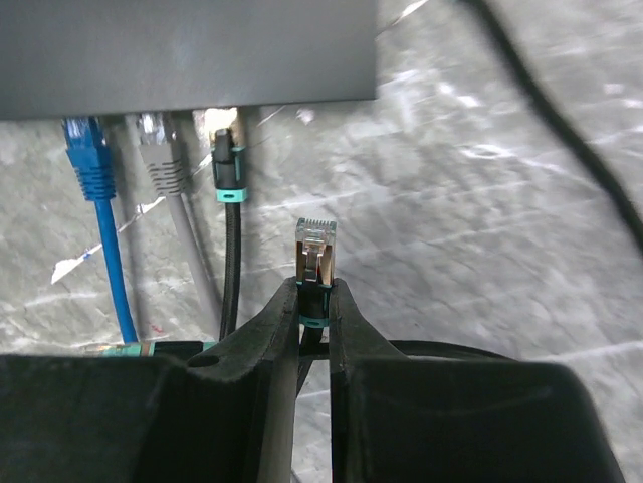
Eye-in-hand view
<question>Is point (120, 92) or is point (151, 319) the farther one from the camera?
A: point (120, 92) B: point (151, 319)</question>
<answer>B: point (151, 319)</answer>
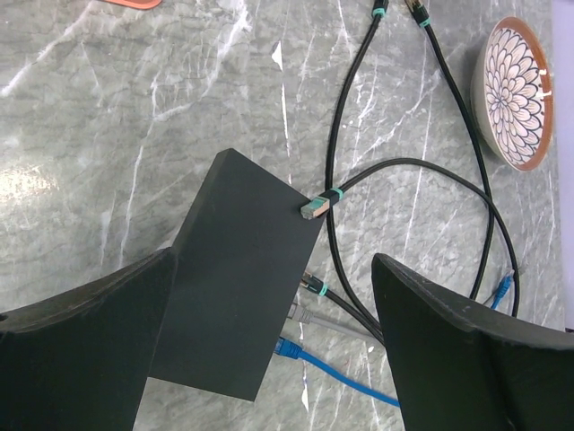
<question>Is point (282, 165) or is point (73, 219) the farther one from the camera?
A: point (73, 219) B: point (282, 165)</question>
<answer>B: point (282, 165)</answer>
